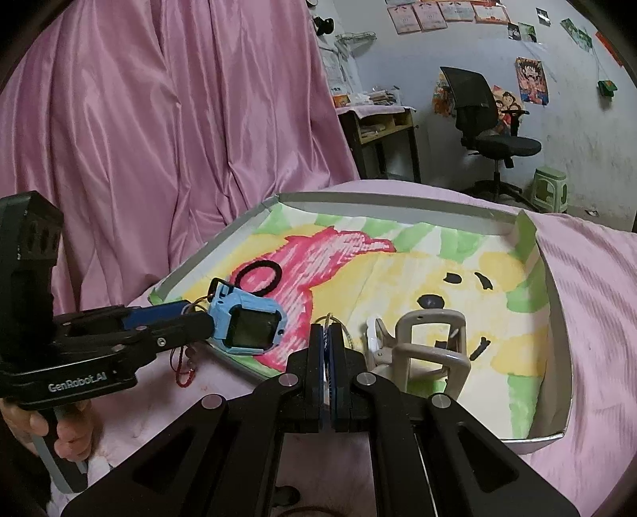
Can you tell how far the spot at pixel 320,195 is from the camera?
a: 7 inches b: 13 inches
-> b
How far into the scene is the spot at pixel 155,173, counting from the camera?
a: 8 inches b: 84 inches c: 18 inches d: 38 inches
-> c
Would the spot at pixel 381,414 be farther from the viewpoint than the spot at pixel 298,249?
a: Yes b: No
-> b
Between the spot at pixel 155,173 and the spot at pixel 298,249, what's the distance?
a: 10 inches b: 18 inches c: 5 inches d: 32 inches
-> b
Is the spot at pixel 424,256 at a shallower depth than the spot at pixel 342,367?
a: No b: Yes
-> a
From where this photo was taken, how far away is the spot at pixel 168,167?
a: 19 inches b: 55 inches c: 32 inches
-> a
